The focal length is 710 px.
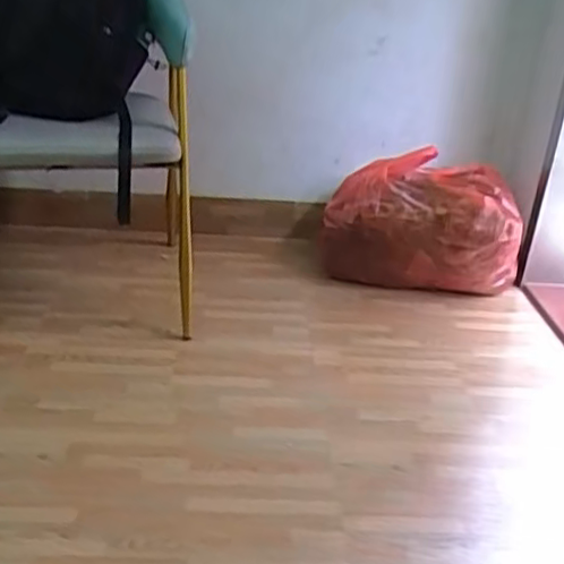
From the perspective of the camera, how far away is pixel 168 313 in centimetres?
161.5

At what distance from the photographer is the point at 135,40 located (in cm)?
148.3

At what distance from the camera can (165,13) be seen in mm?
1375

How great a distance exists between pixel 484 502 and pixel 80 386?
733 millimetres

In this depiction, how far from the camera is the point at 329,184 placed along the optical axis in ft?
6.66

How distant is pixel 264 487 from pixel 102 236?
3.240 ft

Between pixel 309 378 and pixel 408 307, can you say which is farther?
pixel 408 307

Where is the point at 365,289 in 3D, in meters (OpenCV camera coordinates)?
(0.210, 0.018, 1.812)

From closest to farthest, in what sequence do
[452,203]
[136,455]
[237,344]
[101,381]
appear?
[136,455] < [101,381] < [237,344] < [452,203]

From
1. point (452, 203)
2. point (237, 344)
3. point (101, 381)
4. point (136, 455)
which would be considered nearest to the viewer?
point (136, 455)

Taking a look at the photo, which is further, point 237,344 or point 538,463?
point 237,344

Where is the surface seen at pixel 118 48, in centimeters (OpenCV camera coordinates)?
(-32.1, -45.9, 137.1)

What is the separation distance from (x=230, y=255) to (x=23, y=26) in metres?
0.75

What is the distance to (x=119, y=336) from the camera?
148.9 cm

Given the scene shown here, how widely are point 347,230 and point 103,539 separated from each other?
3.227ft

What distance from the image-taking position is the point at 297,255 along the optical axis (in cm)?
190.2

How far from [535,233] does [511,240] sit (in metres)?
0.37

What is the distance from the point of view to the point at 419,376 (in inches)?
57.77

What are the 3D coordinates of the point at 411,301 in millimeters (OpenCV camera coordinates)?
(315, 48, 1746)

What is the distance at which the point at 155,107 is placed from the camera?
1530 millimetres

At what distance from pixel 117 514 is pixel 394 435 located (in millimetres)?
508

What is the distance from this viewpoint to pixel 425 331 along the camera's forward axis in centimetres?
162.8

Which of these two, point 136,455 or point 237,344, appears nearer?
point 136,455
